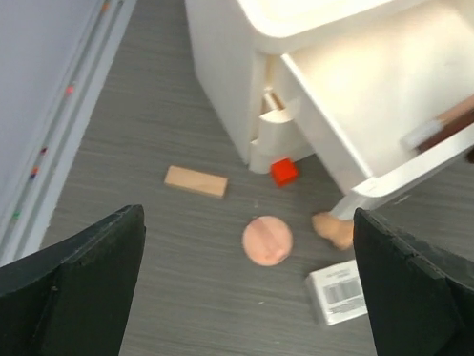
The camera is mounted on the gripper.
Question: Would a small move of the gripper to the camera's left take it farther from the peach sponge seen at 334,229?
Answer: yes

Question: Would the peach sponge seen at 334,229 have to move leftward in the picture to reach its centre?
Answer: yes

